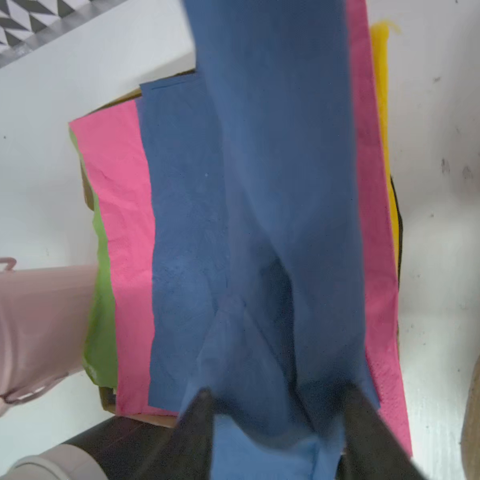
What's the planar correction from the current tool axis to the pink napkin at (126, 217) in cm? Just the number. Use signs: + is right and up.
-9.4, 2.0
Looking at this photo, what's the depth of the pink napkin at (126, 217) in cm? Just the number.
18.7
